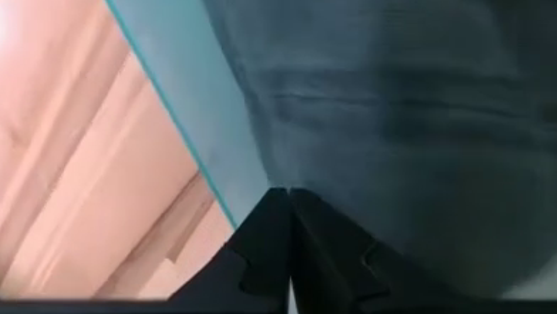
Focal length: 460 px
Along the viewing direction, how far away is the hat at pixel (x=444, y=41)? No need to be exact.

~6in

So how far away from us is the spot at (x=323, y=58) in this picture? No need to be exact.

~6in

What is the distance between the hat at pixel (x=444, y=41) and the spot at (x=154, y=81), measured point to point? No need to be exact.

~5in

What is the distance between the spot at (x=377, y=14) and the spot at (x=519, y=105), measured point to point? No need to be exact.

~2in

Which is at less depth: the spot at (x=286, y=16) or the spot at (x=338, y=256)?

The spot at (x=338, y=256)

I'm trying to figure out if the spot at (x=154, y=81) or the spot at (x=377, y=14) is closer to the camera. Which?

The spot at (x=377, y=14)

